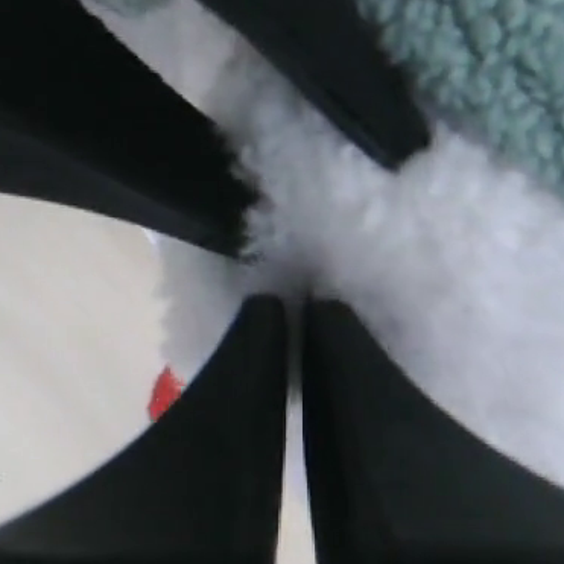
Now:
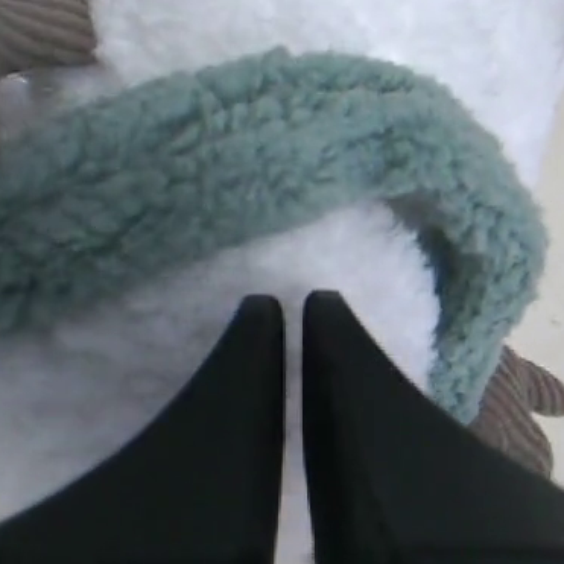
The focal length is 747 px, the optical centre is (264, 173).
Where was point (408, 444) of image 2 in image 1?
on the gripper
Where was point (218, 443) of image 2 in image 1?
on the gripper
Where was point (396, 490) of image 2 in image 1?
on the gripper
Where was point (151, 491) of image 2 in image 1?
on the gripper
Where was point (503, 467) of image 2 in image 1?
on the gripper
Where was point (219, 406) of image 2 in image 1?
on the gripper
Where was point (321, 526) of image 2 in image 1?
on the gripper
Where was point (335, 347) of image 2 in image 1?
on the gripper
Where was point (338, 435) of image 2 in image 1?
on the gripper
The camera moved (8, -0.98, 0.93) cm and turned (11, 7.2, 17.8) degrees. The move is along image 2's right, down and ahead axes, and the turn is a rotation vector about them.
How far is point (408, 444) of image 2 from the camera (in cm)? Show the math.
Match in image 1: it moves with the camera, so can't triangulate
Depth by eye ≈ 7.2 cm
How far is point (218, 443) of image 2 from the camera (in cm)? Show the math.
Match in image 1: it moves with the camera, so can't triangulate
Depth by eye ≈ 7.3 cm
